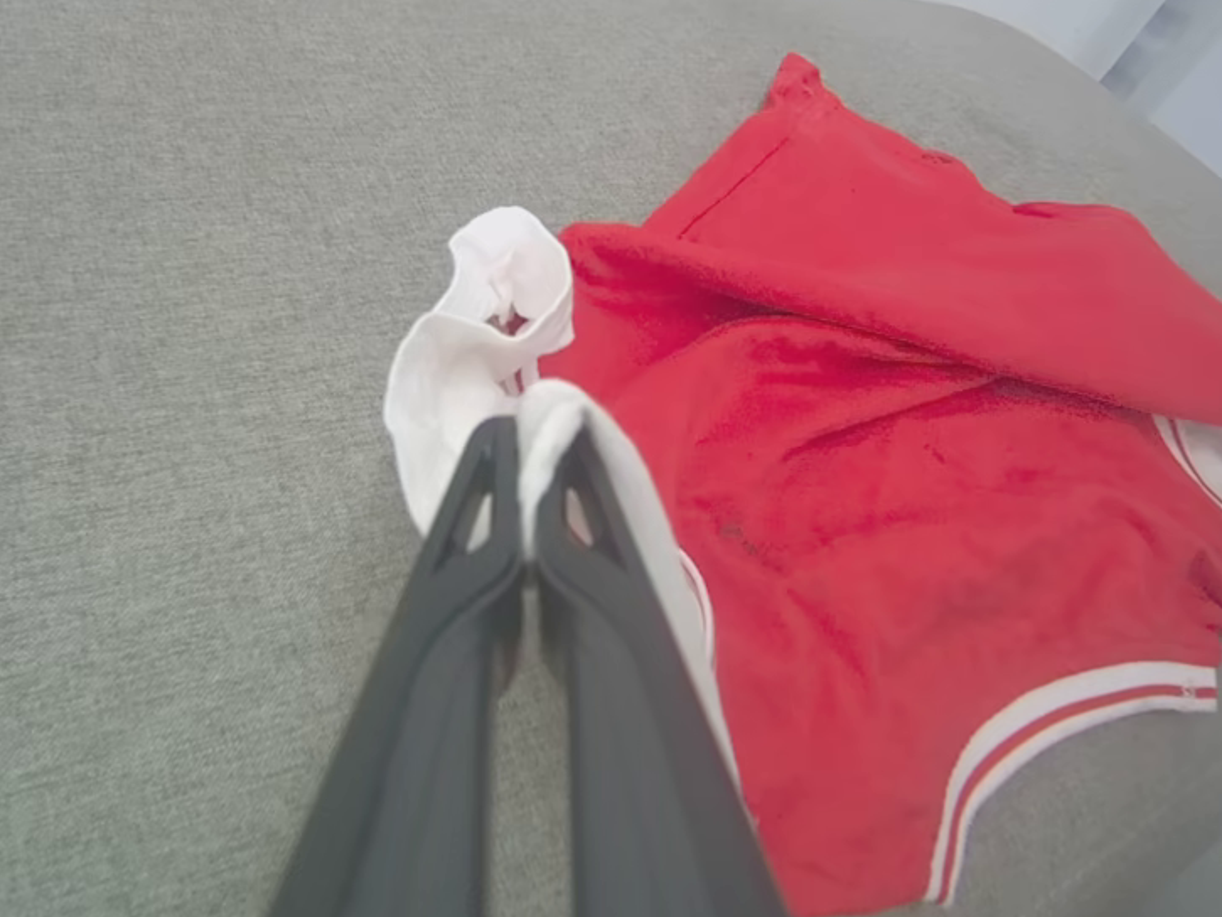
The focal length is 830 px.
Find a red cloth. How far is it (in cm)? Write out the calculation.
Position in the image: (889, 353)
Edges: (715, 153), (1146, 704)
Apparent size = sqrt((1146 - 715)^2 + (704 - 153)^2) = 700 px
Real size ≈ 24.5 cm
Distance from the camera = focal length * real size / apparent size = 830 * 24.5 / 700 = 29.1 cm
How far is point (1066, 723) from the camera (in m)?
0.23
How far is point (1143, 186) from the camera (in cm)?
47.9
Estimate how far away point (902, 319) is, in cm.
27.0
